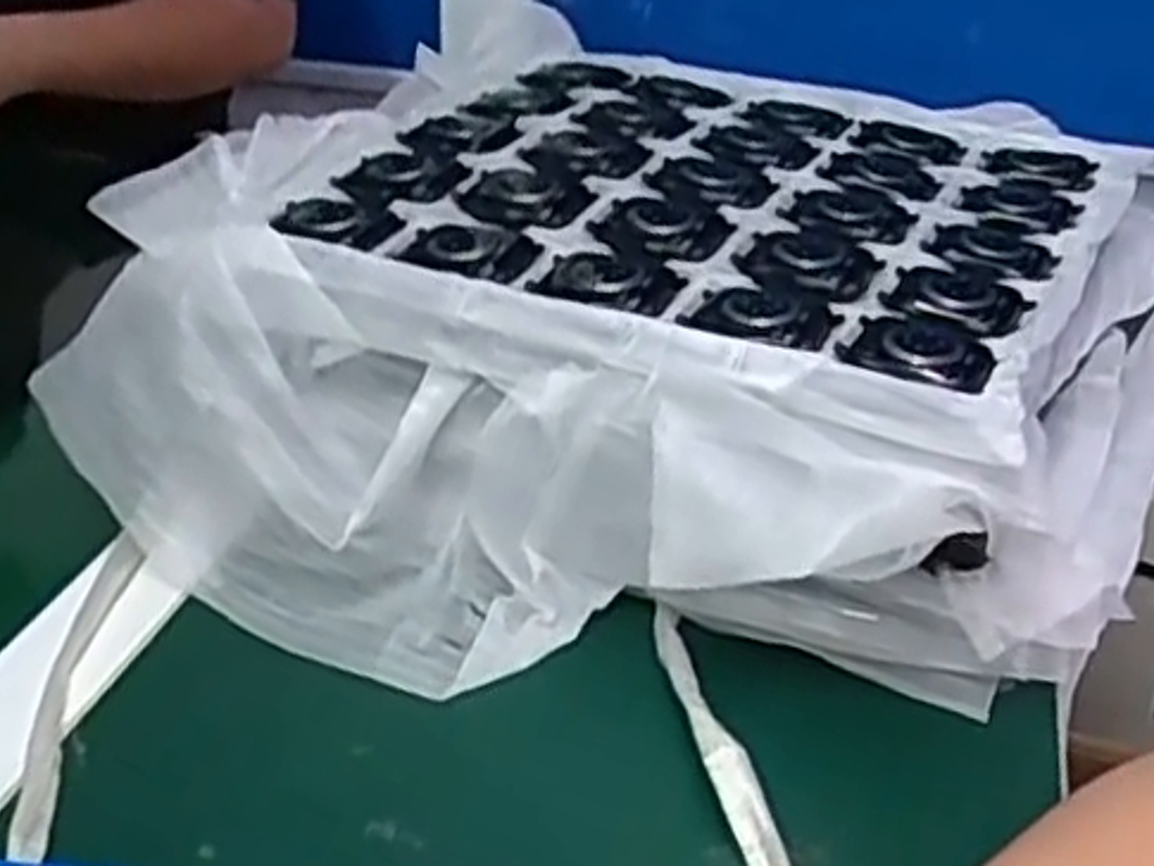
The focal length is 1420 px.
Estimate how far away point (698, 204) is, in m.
0.512
